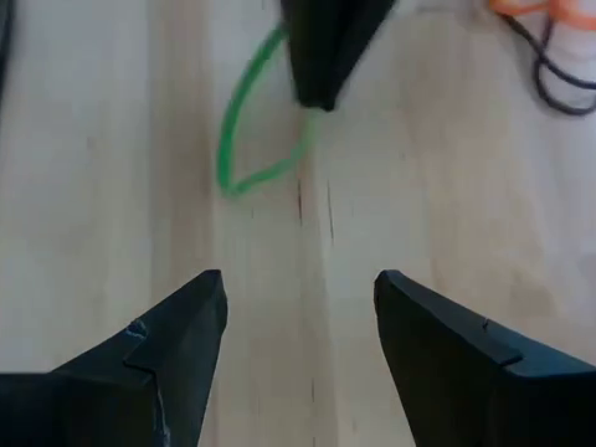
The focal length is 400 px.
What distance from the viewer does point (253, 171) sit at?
6.89 inches

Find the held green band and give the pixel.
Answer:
[251, 137]

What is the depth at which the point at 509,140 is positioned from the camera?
0.611ft

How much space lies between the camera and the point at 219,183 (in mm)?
173

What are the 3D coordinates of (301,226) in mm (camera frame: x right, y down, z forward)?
(1, 1, 170)

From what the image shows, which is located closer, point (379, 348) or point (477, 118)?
point (379, 348)

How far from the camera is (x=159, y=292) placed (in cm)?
16.0

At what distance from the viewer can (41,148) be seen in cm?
17.1

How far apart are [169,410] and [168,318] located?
0.017 metres

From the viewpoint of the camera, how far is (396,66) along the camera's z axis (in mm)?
193

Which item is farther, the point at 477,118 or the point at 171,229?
the point at 477,118

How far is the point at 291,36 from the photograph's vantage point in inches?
5.17

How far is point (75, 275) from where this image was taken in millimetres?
159

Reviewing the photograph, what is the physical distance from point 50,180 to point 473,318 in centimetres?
17.1

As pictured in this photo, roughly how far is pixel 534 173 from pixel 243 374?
15.0 cm

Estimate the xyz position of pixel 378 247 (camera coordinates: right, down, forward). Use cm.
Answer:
(3.3, 1.0, 17.0)

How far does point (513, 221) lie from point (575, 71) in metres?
0.083
